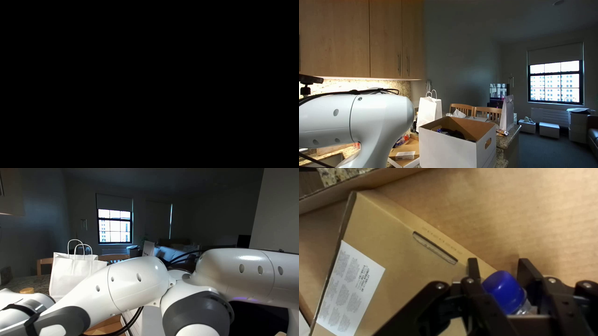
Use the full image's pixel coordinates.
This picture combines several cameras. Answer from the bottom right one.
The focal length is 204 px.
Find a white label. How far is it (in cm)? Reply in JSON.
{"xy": [350, 291], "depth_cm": 20.6}
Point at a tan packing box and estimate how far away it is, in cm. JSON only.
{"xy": [400, 286], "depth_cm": 19.0}
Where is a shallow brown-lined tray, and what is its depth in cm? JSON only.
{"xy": [548, 207], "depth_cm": 16.4}
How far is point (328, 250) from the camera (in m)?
0.243
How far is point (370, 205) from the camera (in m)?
0.171
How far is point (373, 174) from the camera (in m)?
0.152
